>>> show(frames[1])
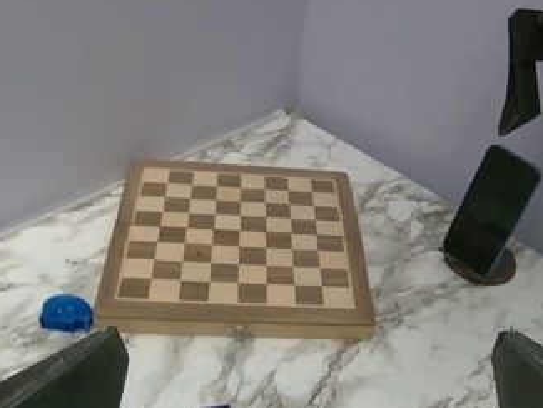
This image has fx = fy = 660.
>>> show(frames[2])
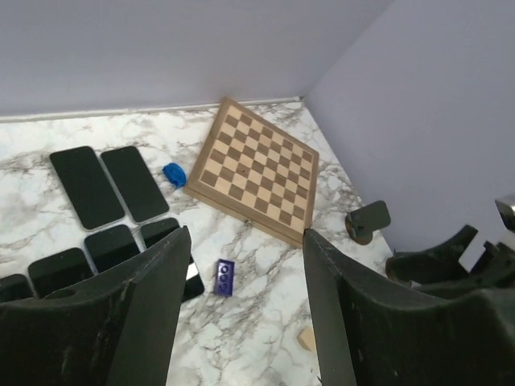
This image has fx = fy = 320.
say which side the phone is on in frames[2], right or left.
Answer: left
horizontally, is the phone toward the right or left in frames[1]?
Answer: right
